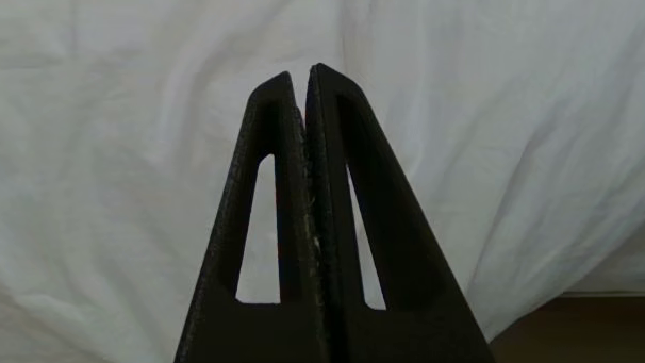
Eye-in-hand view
[INFO] point x=590, y=19 camera depth: 39 cm
[INFO] point x=511, y=247 camera depth: 42 cm
[INFO] point x=513, y=31 camera depth: 40 cm
[INFO] point x=448, y=108 camera depth: 40 cm
[INFO] point x=514, y=194 camera depth: 41 cm
